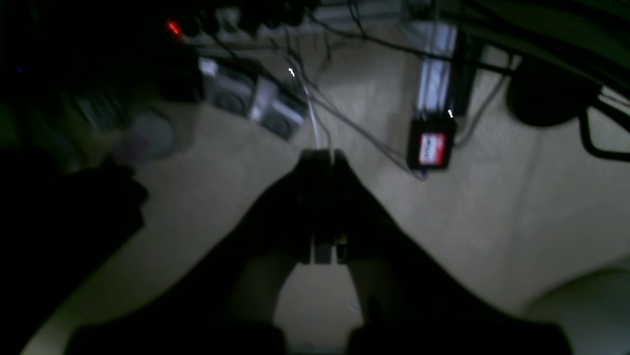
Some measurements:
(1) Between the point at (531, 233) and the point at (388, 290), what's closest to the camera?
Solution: The point at (388, 290)
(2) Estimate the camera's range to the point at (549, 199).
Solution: 0.249 m
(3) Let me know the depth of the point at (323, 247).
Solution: 0.097 m
